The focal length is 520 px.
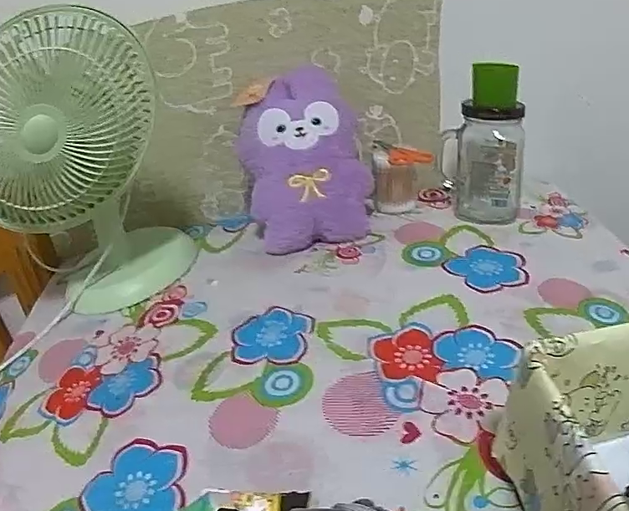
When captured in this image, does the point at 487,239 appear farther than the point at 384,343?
Yes

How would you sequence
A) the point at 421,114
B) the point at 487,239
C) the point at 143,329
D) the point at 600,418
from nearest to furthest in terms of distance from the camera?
the point at 600,418 < the point at 143,329 < the point at 487,239 < the point at 421,114

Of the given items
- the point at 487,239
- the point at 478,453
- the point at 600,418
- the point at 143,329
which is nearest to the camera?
the point at 600,418

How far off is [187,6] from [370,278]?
414mm

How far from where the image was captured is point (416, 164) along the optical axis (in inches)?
24.35

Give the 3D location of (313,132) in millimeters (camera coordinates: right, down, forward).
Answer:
(-6, -137, 568)

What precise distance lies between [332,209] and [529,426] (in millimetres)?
374

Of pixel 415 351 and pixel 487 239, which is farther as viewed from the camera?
pixel 487 239

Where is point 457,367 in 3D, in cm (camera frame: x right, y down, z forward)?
(10.7, 8.4, 36.8)

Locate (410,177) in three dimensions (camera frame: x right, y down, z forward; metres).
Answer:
(0.112, -0.096, 0.616)

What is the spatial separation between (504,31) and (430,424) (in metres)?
0.541

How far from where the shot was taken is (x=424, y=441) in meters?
0.310

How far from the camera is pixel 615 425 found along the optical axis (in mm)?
252

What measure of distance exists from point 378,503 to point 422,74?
541mm

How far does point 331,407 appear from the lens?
0.354 metres

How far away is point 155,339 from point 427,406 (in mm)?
267

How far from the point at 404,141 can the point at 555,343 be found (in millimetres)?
496

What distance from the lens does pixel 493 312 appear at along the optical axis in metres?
0.425

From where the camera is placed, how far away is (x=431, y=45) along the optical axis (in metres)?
0.625

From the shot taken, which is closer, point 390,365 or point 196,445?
point 196,445

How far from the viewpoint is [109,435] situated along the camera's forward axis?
36.6 cm

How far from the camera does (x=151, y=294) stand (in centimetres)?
54.7

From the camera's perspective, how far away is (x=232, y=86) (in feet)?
2.078
